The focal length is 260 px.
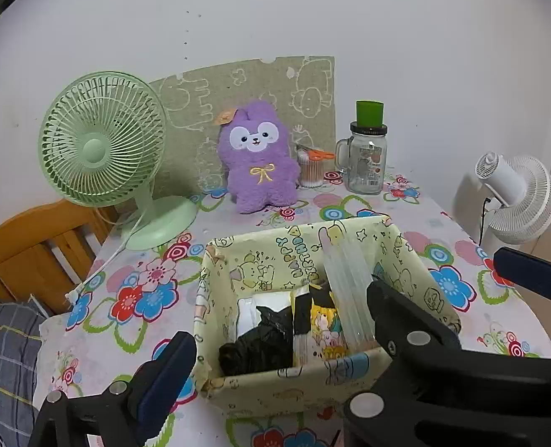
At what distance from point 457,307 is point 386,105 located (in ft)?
1.579

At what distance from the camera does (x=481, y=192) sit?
0.699 meters

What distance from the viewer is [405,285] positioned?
0.701 feet

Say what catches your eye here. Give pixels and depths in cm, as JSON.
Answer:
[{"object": "purple plush toy", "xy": [259, 159], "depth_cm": 44.9}, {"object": "cotton swab cup", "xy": [311, 170], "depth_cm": 51.7}, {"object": "green lid", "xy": [370, 115], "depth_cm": 41.7}, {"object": "green desk fan", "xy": [102, 143], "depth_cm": 28.1}, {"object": "pale yellow cartoon-print fabric box", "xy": [290, 383], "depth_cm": 12.9}, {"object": "black bag", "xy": [259, 345], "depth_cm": 17.9}]

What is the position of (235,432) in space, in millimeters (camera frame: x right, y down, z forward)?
(-40, 186, 174)

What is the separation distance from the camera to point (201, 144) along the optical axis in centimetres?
53.1

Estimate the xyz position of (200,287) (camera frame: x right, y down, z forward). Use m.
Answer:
(-0.063, 0.051, 0.201)

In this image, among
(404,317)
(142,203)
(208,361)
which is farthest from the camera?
(142,203)

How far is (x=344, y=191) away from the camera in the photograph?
51.4 centimetres

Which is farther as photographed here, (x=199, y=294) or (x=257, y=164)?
(x=257, y=164)

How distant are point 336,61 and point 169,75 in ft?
1.127

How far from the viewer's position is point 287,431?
171 mm

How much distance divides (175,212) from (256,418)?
40.3cm

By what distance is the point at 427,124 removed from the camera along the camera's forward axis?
1.839 ft

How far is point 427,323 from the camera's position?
2.43 inches

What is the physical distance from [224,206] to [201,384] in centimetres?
41.1

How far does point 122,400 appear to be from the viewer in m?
0.058

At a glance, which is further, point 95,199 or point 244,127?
point 244,127
